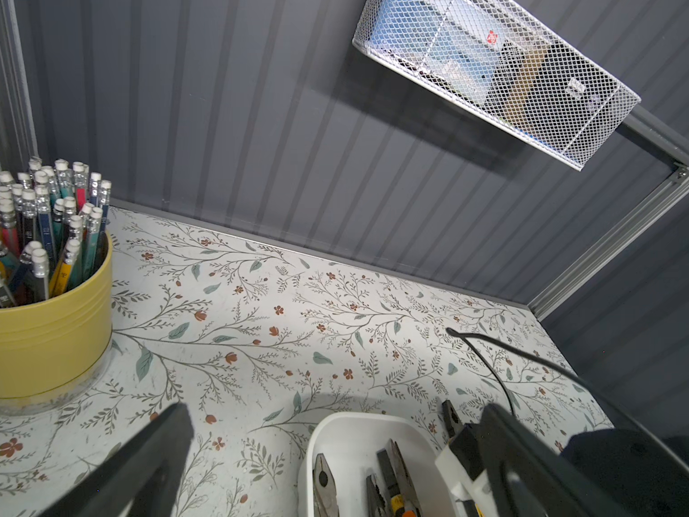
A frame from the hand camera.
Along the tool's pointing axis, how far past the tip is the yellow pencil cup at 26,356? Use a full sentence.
The yellow pencil cup at 26,356 lies ahead of the gripper tips, along the gripper axis, by 4.2 inches.
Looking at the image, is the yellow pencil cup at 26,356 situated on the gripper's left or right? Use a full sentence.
In the photo, the yellow pencil cup at 26,356 is found to the left of the gripper.
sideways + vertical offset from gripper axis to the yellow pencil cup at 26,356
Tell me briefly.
Shift 9.1 inches left and 3.3 inches down.
